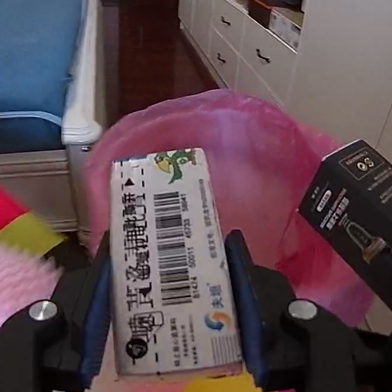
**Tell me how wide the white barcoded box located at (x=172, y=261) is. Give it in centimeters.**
3.3 cm

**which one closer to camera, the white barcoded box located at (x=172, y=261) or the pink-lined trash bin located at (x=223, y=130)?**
the white barcoded box

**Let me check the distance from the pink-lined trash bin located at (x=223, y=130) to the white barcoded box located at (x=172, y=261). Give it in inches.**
10.9 in

